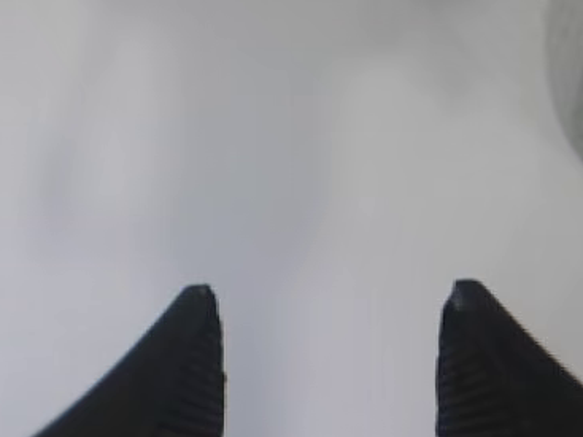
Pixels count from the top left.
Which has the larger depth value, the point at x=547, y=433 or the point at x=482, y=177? The point at x=482, y=177
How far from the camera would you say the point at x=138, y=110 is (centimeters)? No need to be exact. 35 cm
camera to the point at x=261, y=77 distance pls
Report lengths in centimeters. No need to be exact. 35 cm
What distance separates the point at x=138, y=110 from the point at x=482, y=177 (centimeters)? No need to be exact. 16 cm
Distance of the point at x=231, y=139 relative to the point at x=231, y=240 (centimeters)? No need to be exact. 4 cm
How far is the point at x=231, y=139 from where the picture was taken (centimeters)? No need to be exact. 34 cm
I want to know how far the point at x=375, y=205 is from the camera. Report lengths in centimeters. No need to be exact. 34 cm
